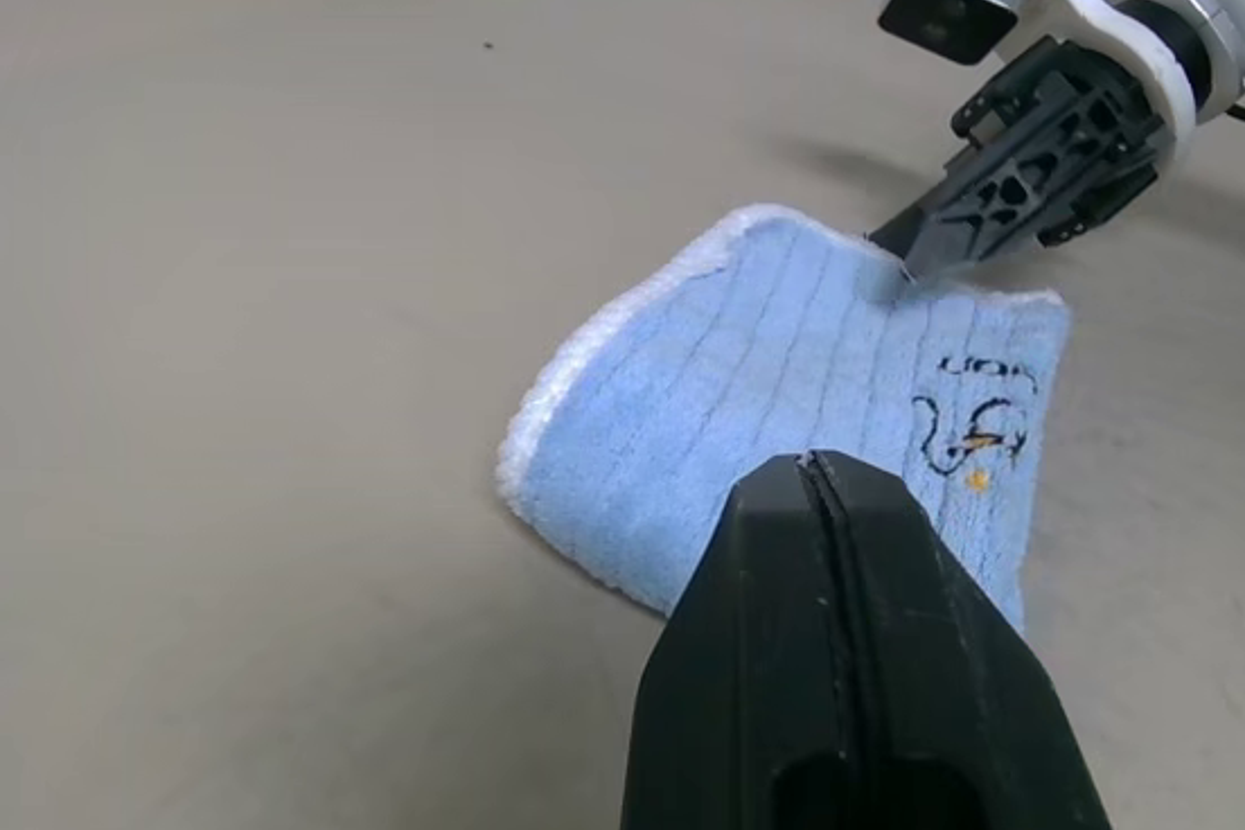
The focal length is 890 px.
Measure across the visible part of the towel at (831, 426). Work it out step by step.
True size ~ 13.5 cm
Edges: (537, 382), (1038, 458)
Apparent size = sqrt((1038 - 537)**2 + (458 - 382)**2) = 507 px
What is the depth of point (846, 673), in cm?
6.3
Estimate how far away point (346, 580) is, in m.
0.20
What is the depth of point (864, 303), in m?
0.29
